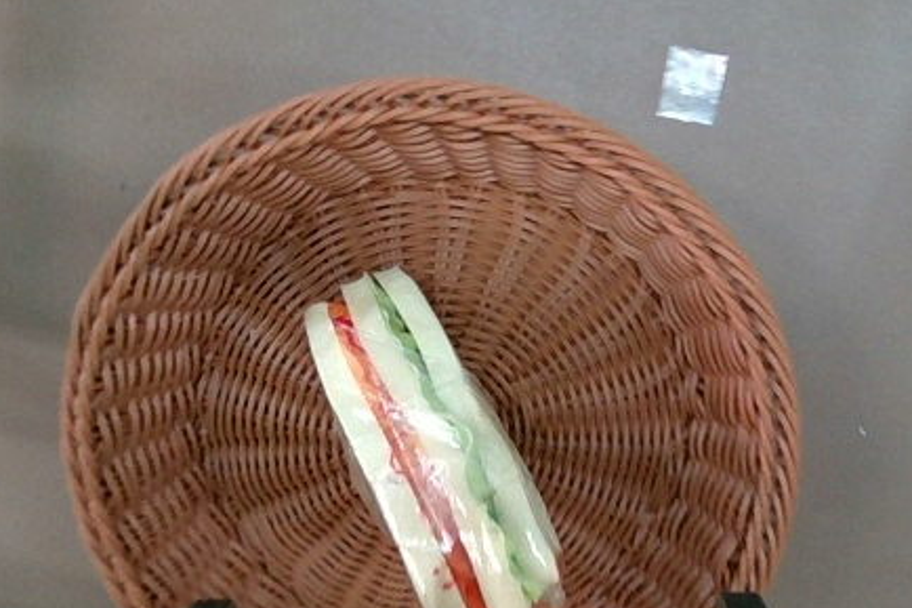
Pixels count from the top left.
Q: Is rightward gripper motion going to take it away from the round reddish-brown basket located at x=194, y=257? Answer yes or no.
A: yes
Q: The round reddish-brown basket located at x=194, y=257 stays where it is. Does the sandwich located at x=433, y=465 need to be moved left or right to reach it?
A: left
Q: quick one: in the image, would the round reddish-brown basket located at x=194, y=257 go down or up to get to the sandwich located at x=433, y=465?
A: down
